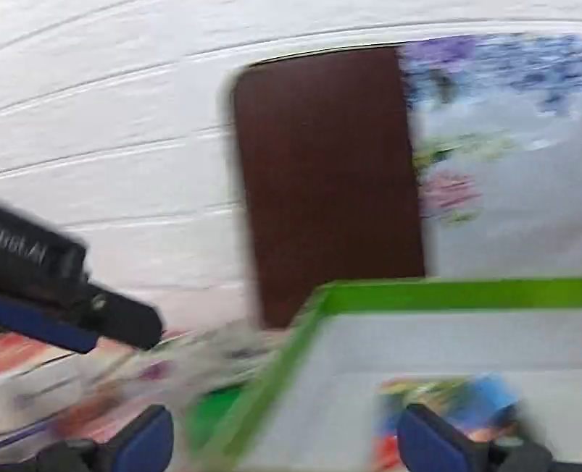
checking depth order, the card pack at (453, 397) or the spot at (275, 108) nearer the camera? card pack at (453, 397)
What is the distance between the camera and the green box at (301, 386), in m? Roughly is fine. Digits only. 0.30
Can you estimate how far the card pack at (453, 397) is from the spot at (151, 357), in m? Roughly is fine. Digits only. 0.20
